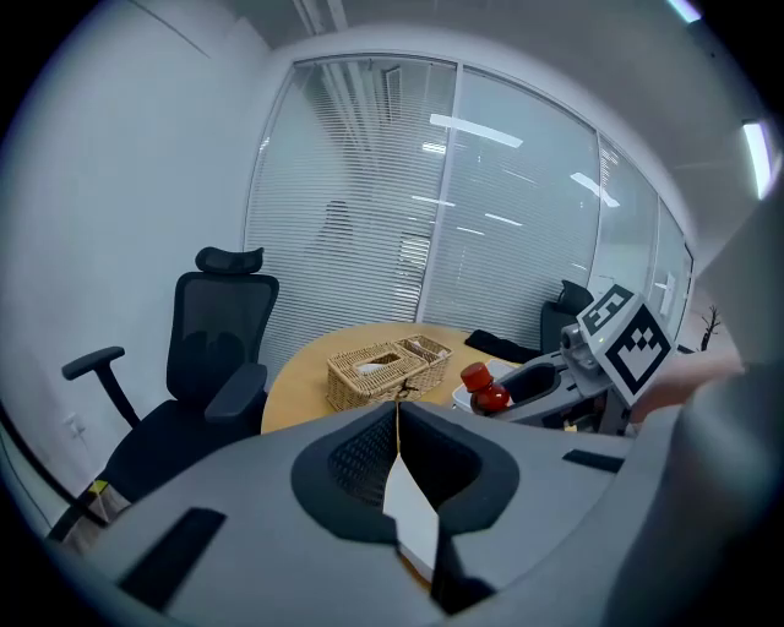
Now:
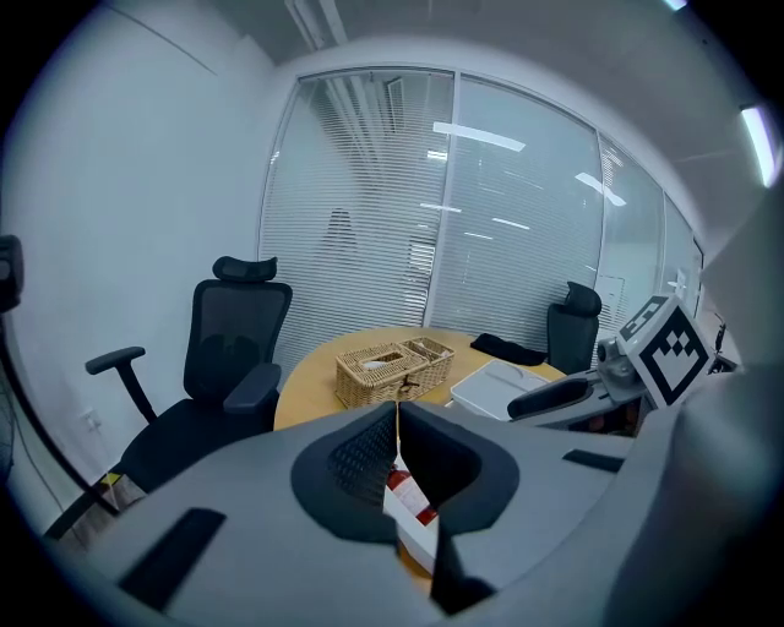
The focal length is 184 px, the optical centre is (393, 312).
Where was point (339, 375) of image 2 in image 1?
[331, 379]
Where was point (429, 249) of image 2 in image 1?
[423, 242]
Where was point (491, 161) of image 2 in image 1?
[490, 155]
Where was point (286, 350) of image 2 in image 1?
[271, 347]
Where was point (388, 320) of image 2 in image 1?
[380, 315]
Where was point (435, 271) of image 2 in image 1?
[429, 265]
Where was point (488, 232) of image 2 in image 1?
[483, 227]
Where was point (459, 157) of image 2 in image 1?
[458, 152]
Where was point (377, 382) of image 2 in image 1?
[375, 390]
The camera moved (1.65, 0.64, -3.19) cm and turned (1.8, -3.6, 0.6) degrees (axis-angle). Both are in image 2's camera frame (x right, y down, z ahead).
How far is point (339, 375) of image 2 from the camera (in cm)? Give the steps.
In image 1: (331, 379)
Lens distortion: small
With the camera's turn undone = (331, 379) rotated by (-1.8, 3.6, -0.6) degrees = (344, 385)
Shift in y = 385 − 375 = 10 px
Pixels from centre = 385 − 312 = 73 px
Depth = (focal length × move down − pixels from centre × move ahead) ÷ shift = (184 × 0.64 − 73 × (-3.19)) ÷ 10 = (117.76 − (-232.87)) ÷ 10 = 350.63 ÷ 10 = 35.1 cm
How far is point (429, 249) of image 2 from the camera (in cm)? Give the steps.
In image 1: (423, 242)
Lens distortion: small
With the camera's turn undone = (423, 242) rotated by (-1.8, 3.6, -0.6) degrees = (434, 247)
Shift in x = 434 − 429 = 5 px, too small to triangulate
Estimated depth ≈ 89.9 cm
